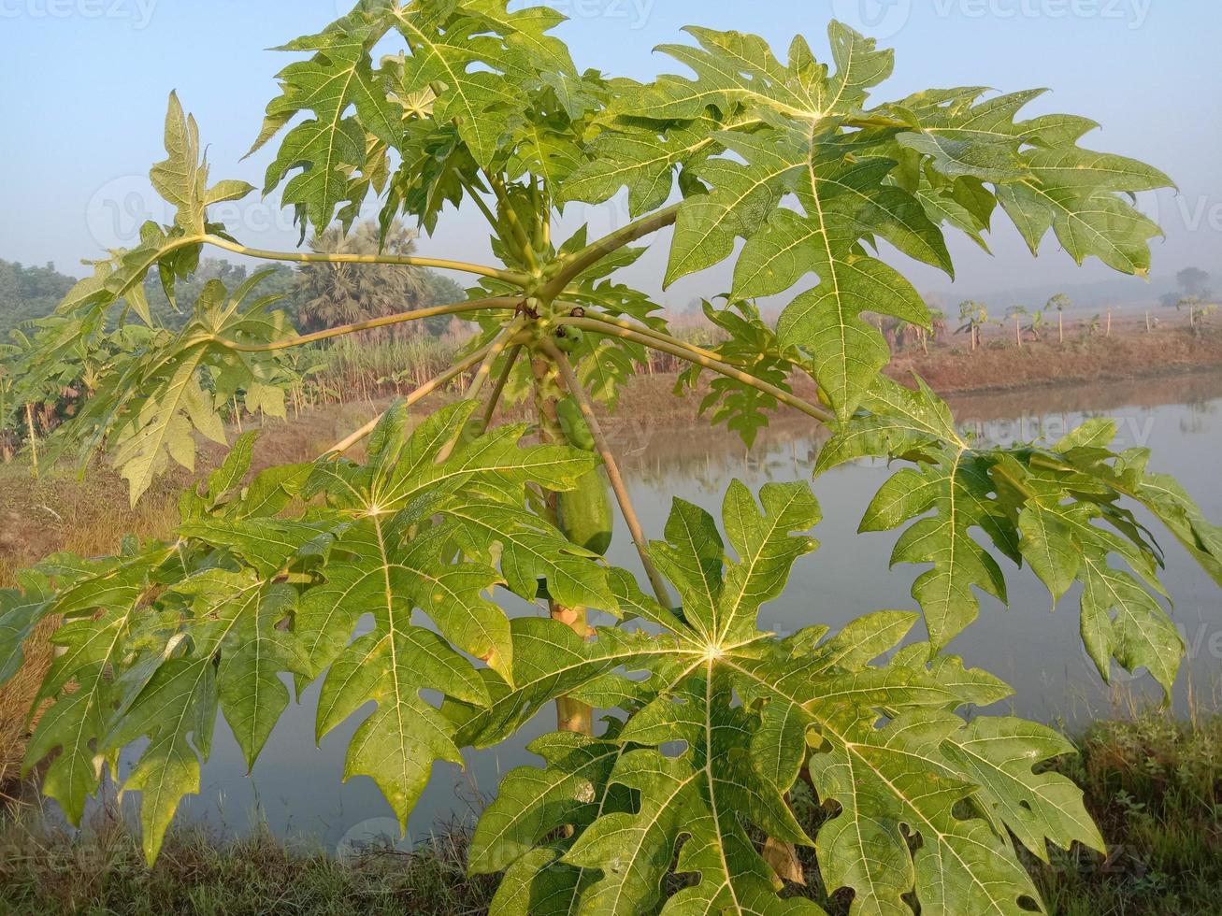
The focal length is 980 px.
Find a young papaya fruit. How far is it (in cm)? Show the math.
Location: (587, 513)
Endpoints: (585, 474), (588, 550)
Span in pixels = sqrt((588 - 585)**2 + (550 - 474)**2) = 76 px
Actual span ~ 11.9 cm
Depth = focal length * actual span / span in pixels = 980 * 11.9 / 76 = 153.4 cm
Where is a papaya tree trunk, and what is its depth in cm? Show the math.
Location: (567, 617)
Endpoints: (545, 361), (578, 731)
Span in pixels = sqrt((578 - 545)**2 + (731 - 361)**2) = 371 px
Actual span ~ 58.3 cm
Depth = focal length * actual span / span in pixels = 980 * 58.3 / 371 = 154.0 cm
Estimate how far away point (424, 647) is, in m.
0.905
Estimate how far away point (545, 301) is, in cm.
155.6
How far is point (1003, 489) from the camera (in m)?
1.147
